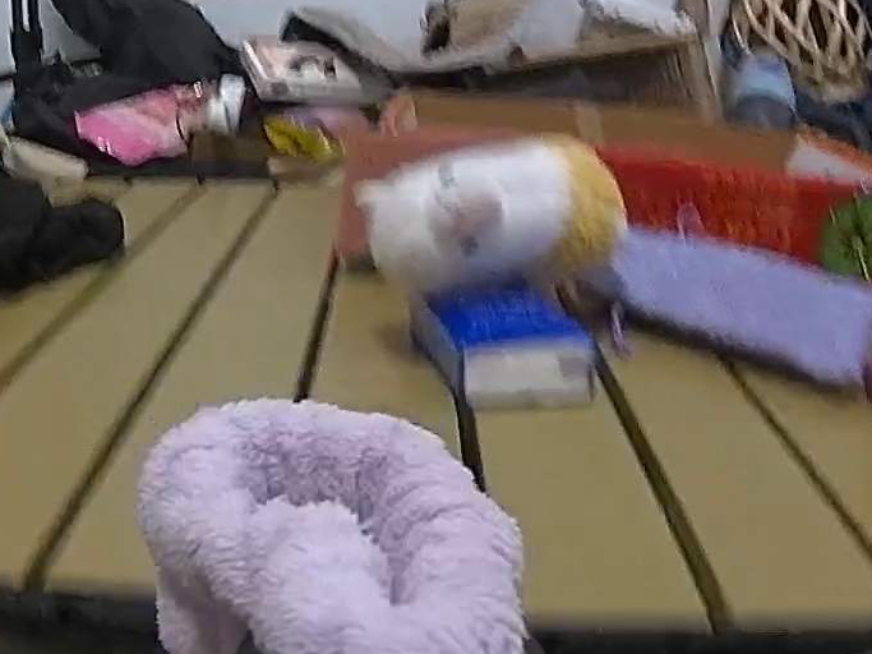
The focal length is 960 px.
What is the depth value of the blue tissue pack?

About 34.6cm.

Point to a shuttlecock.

Shuttlecock not found.

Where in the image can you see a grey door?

Can't see any grey door.

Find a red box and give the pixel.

(x=759, y=196)

